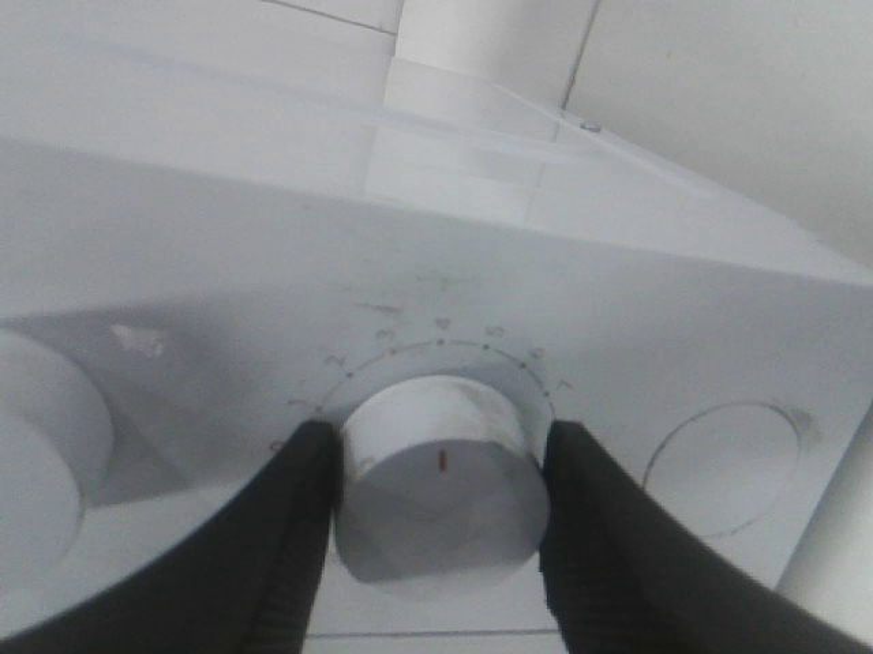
<question>In gripper-forward terms, how far away is the round door button near (722,470) from the tips (meters)?</question>
<answer>0.011 m</answer>
<question>State whether the round door button near (722,470) appears left or right of the gripper.
a. right b. left</question>
<answer>a.</answer>
